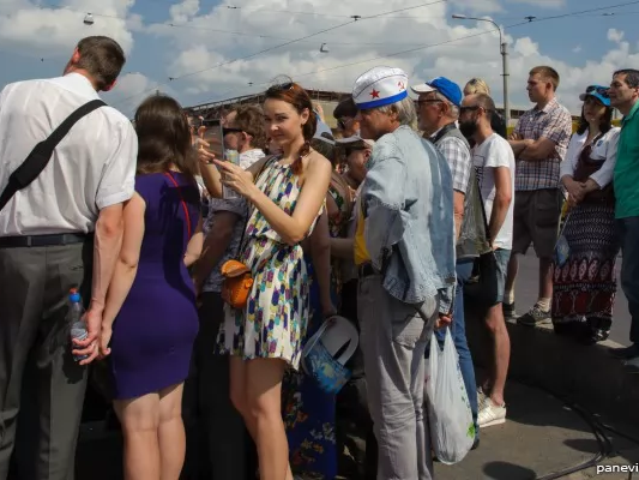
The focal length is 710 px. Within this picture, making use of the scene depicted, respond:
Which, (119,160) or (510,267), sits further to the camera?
(510,267)

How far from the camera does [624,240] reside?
4411 millimetres

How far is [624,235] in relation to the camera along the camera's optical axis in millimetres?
4435

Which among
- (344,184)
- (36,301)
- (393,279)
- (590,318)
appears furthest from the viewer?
(590,318)

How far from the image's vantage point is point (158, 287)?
2.72m

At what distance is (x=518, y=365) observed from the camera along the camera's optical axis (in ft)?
17.2

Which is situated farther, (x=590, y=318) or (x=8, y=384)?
(x=590, y=318)

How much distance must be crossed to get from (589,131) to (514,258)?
1.17 meters

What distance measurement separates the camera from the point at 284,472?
9.91ft

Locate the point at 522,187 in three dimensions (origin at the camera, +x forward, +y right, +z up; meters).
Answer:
(5.58, 1.59, 0.41)

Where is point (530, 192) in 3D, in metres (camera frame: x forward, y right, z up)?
(5.53, 1.64, 0.37)

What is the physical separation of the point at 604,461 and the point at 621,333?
3436mm

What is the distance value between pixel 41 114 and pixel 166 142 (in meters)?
0.52

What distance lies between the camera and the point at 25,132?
96.6 inches

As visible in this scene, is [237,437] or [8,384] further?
[237,437]

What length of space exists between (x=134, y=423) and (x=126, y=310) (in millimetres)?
434

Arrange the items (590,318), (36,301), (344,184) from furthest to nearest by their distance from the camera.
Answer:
(590,318) → (344,184) → (36,301)

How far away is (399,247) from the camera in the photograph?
9.56 feet

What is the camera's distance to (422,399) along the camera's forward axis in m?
3.19

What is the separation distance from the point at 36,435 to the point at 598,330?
3542 millimetres

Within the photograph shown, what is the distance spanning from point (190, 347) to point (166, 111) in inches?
37.4

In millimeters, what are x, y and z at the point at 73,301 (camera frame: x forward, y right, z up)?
(2504, -866, -218)

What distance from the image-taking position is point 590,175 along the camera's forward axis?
4.69m
